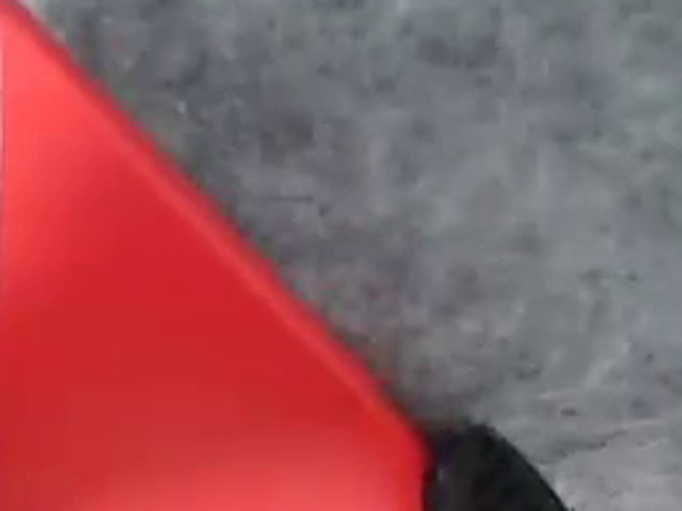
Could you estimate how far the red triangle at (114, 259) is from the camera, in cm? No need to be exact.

10 cm

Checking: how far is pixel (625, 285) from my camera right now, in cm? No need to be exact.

12 cm

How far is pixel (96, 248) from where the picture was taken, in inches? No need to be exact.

4 in

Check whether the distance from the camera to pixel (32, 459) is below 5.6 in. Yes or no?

yes

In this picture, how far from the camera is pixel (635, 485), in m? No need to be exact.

0.13 m

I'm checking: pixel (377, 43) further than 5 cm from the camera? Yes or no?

yes

